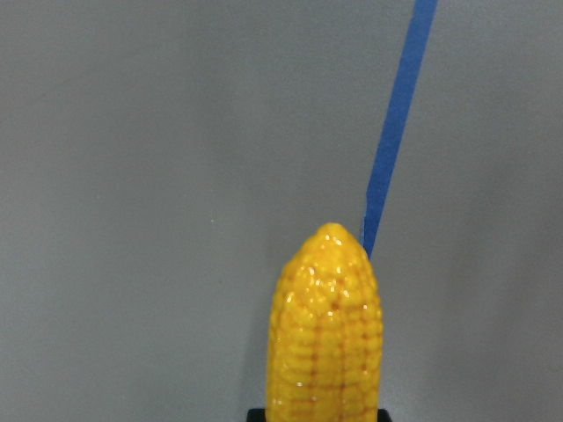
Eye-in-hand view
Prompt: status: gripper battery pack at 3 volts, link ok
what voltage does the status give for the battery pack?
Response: 3 volts

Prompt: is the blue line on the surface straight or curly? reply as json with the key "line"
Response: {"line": "straight"}

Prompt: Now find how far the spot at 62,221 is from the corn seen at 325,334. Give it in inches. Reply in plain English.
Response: The distance separating the corn seen at 325,334 and the spot at 62,221 is roughly 6.7 inches.

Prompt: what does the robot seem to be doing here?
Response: picking up or placing an item

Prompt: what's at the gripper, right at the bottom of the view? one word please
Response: corn

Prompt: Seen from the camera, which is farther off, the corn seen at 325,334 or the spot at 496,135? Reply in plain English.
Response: Of the two, the corn seen at 325,334 and the spot at 496,135, the farther is the spot at 496,135.

